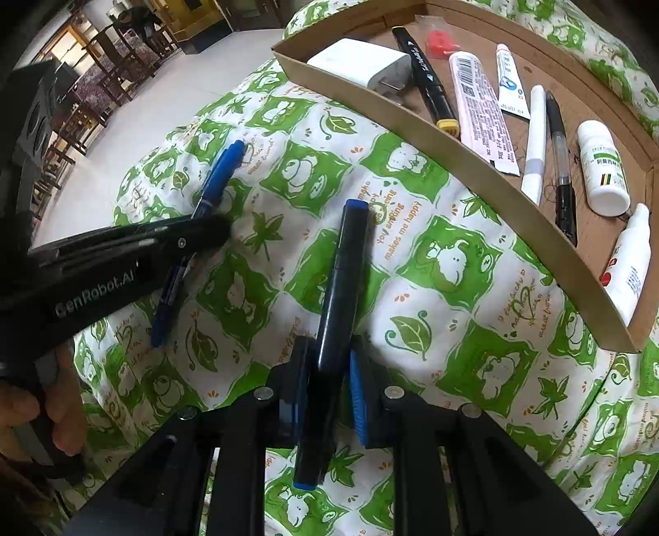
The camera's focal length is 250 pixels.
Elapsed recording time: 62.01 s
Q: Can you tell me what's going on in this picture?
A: A black gripper holds a dark marker over a green and white patterned cloth, next to a cardboard tray of pens, tubes and small bottles, with chairs and a pale floor in the background.
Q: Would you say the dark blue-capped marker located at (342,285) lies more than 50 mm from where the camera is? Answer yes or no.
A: yes
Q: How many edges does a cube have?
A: 12 edges
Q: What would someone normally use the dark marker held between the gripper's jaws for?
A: It is normally used for writing or drawing.
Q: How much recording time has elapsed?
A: 62.01 seconds
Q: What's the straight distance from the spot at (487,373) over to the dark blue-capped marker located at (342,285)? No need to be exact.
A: 80 mm
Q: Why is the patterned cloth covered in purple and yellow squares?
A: The squares on the cloth are actually green on a white background.
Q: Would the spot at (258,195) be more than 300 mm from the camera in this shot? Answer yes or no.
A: no
